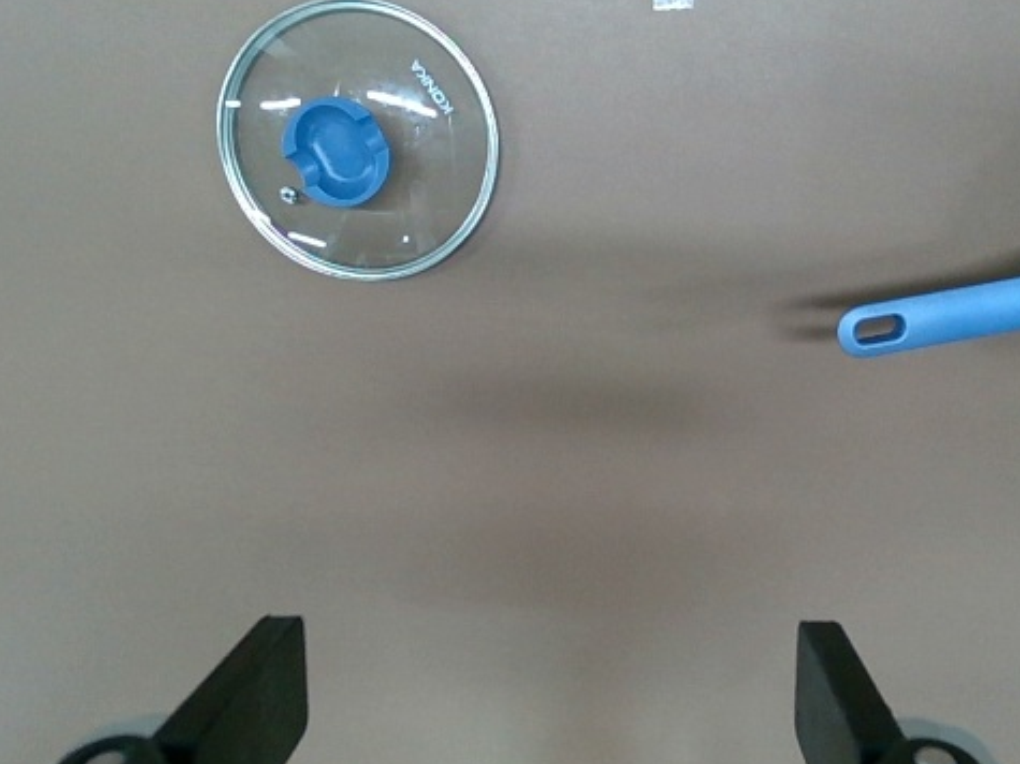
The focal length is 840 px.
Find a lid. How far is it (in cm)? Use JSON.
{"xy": [355, 138], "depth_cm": 46.7}
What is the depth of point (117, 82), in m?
0.505
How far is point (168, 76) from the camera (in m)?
0.505
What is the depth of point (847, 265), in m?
0.540
